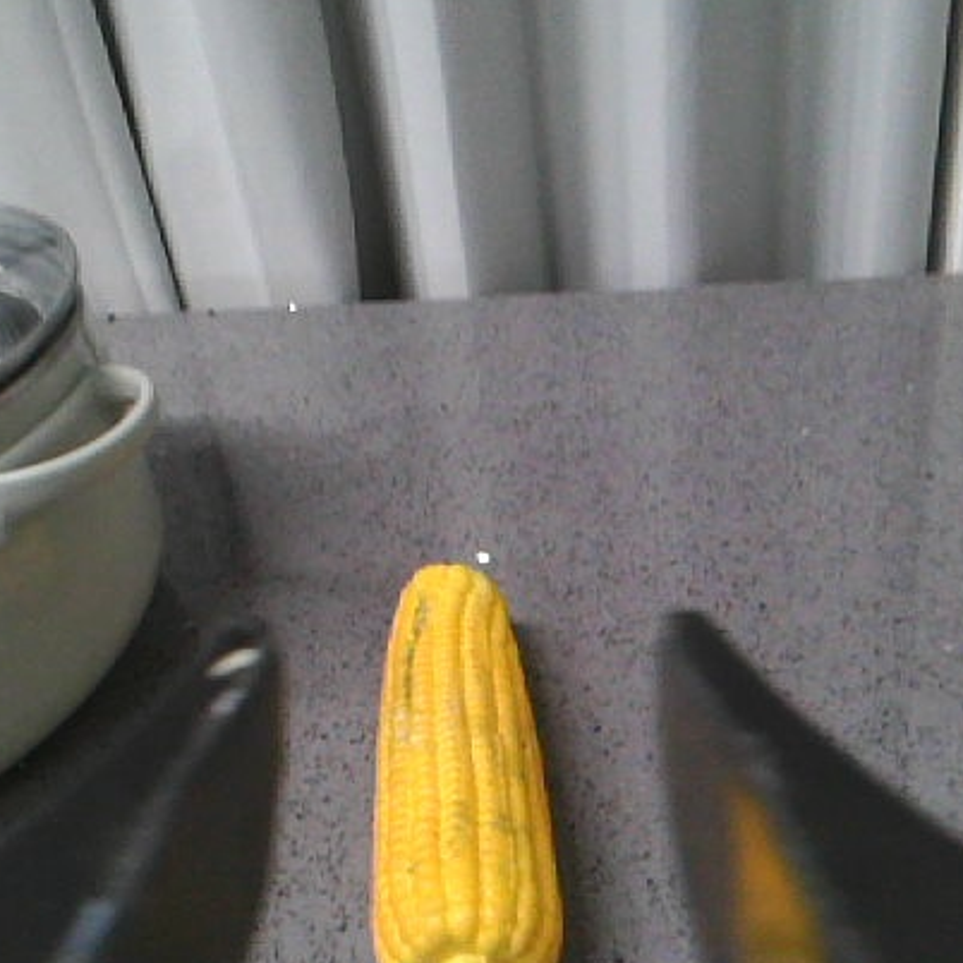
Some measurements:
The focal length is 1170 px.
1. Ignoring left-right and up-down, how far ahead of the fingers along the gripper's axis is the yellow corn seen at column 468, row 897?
Around 12.9 centimetres forward.
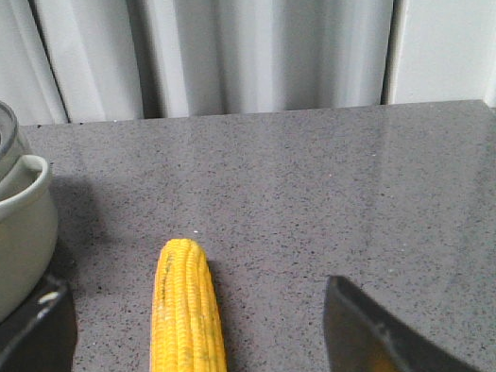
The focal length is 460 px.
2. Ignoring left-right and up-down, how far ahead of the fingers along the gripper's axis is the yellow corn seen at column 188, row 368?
Around 12.1 centimetres forward.
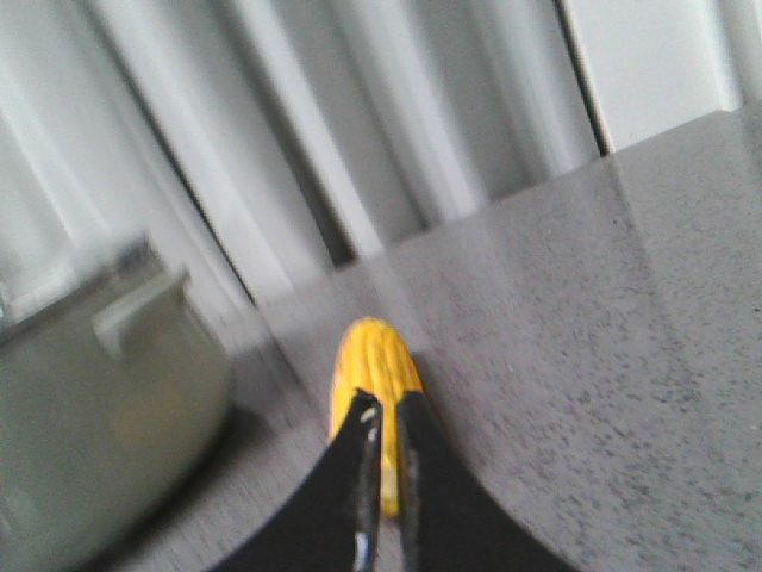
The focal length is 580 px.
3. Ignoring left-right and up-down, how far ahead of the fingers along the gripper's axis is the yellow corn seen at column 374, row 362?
Around 17.2 centimetres forward.
